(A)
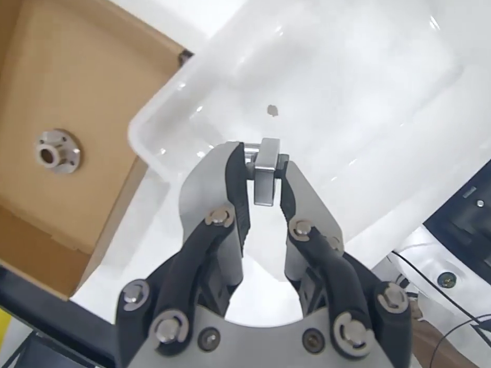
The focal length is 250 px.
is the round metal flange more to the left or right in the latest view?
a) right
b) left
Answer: b) left
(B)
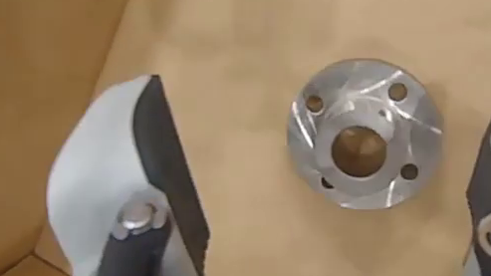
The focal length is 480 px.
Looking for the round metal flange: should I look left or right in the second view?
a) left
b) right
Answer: b) right
